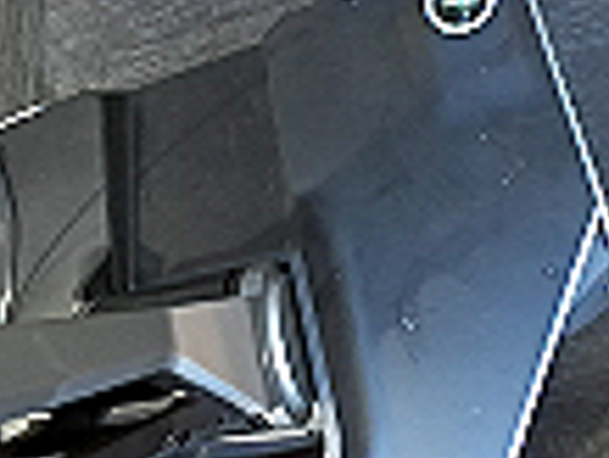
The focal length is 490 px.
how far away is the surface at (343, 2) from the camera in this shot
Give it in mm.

~458mm

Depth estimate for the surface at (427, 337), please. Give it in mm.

~377mm

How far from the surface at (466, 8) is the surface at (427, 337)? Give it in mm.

~267mm

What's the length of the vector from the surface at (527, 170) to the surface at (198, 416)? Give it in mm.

~299mm

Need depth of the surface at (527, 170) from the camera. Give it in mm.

~384mm

